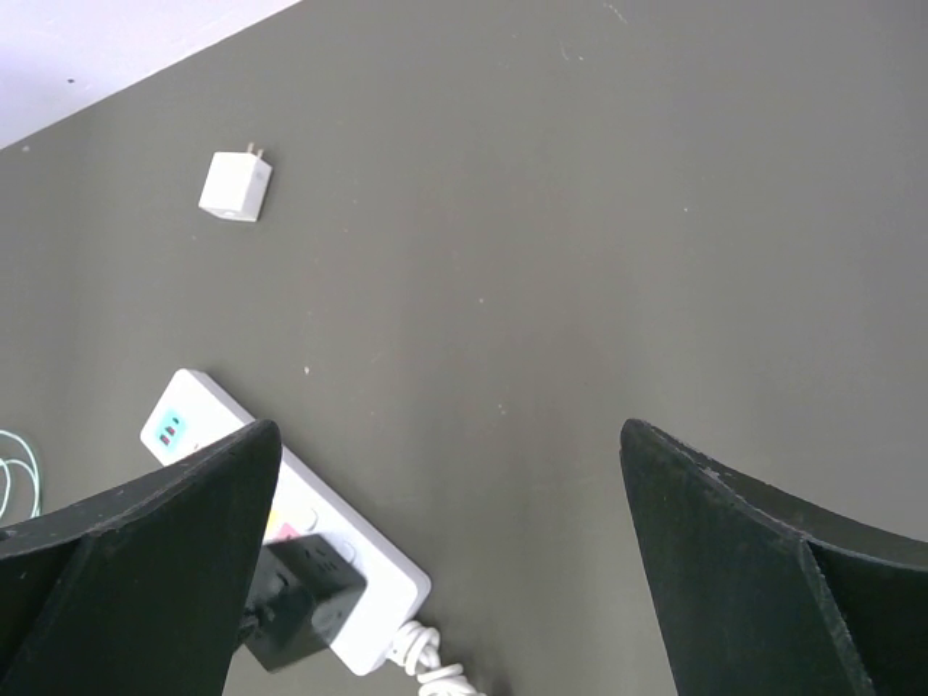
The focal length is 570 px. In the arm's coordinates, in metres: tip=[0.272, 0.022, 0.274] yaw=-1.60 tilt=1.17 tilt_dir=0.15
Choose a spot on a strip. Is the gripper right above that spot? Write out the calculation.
Strip: pixel (387, 593)
Where the gripper would land: (604, 476)
Offset right in the picture ~ -0.149 m
Offset up in the picture ~ -0.079 m
Picture right, in the arm's axes = (cos(yaw), sin(yaw)) = (cos(-1.60), sin(-1.60)) = (-0.029, -1.000)
Picture up, in the arm's axes = (-sin(yaw), cos(yaw)) = (1.000, -0.029)
Move = offset right * picture right + offset up * picture up = -0.149 * (-0.029, -1.000) + (-0.079) * (1.000, -0.029) = (-0.075, 0.151) m
Target = tip + move = (0.272, 0.022) + (-0.075, 0.151) = (0.197, 0.173) m
Length of the move = sqrt((-0.075)**2 + 0.151**2) = 0.169 m
Lined up (within 0.02 m)? 0.169 >= 0.02, so no
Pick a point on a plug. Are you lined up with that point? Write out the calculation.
Plug: pixel (302, 606)
Where the gripper would land: (604, 476)
Offset right in the picture ~ -0.177 m
Offset up in the picture ~ -0.081 m
Picture right, in the arm's axes = (cos(yaw), sin(yaw)) = (cos(-1.60), sin(-1.60)) = (-0.029, -1.000)
Picture up, in the arm's axes = (-sin(yaw), cos(yaw)) = (1.000, -0.029)
Move = offset right * picture right + offset up * picture up = -0.177 * (-0.029, -1.000) + (-0.081) * (1.000, -0.029) = (-0.076, 0.179) m
Target = tip + move = (0.272, 0.022) + (-0.076, 0.179) = (0.196, 0.201) m
Length of the move = sqrt((-0.076)**2 + 0.179**2) = 0.194 m
Lined up (within 0.02 m)? 0.194 >= 0.02, so no
